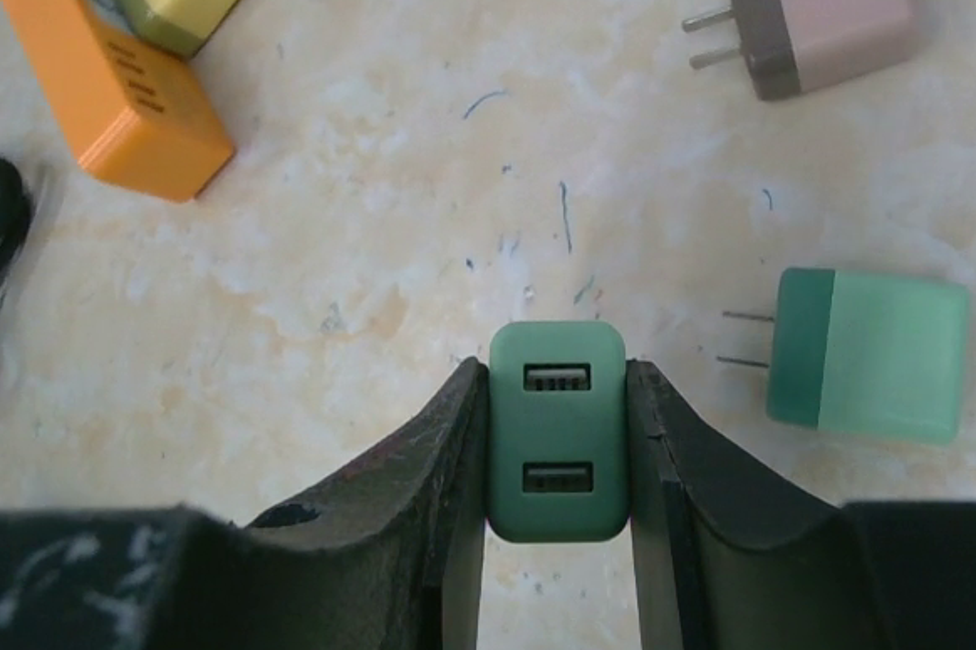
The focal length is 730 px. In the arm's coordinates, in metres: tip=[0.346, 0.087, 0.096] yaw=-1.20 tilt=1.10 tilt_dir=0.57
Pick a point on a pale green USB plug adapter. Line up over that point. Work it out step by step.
Pale green USB plug adapter: at (559, 493)
Where the gripper would land: (568, 371)
Gap right in the image ≈ 0.004 m
Gap up in the image ≈ -0.022 m
Image right, in the arm's axes = (cos(yaw), sin(yaw)) = (cos(-1.20), sin(-1.20)) = (0.362, -0.932)
Image up, in the arm's axes = (-sin(yaw), cos(yaw)) = (0.932, 0.362)
Move = gap right · image right + gap up · image up = 0.004 · (0.362, -0.932) + (-0.022) · (0.932, 0.362) = (-0.019, -0.012) m
Goal = tip + move = (0.346, 0.087) + (-0.019, -0.012) = (0.327, 0.075) m
Length of the move = √((-0.019)² + (-0.012)²) = 0.022 m
Lined up before the move (within 0.02 m)? 0.022 ≥ 0.02, so no
